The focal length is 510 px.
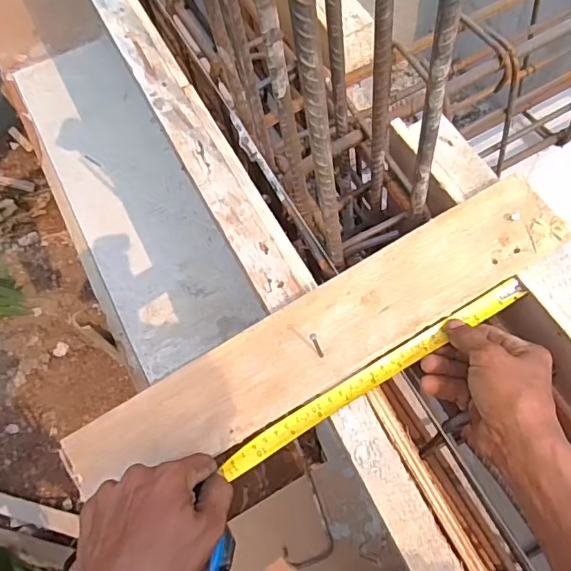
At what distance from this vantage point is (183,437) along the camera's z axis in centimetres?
40.7

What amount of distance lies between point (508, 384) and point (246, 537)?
1093 mm

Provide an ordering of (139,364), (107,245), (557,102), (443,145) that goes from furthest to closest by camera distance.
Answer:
(107,245), (139,364), (557,102), (443,145)

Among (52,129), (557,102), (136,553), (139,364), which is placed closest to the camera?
(136,553)

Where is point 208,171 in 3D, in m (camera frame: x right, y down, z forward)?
(-0.075, -0.112, 0.507)

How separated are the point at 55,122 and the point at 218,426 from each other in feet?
5.43

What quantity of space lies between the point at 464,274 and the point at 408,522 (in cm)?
19.7

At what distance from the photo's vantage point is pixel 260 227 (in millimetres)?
479

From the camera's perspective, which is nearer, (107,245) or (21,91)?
(107,245)

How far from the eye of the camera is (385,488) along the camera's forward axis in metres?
0.38

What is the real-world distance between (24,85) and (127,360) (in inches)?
41.58

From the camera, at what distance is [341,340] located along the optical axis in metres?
0.41

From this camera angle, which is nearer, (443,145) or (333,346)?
(333,346)

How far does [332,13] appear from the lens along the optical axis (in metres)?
0.42

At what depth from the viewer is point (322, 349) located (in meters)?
0.41

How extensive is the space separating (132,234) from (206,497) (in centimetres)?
131.1

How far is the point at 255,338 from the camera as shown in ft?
1.39

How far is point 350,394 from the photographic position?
40.8cm

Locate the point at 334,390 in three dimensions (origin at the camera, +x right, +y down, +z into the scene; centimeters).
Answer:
(4.1, 8.6, 41.1)

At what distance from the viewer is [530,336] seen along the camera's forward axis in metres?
0.44

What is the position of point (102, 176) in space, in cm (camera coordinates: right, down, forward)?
(-57.6, -34.5, 165.9)

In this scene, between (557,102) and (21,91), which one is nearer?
(557,102)

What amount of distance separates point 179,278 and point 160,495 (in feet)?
3.96
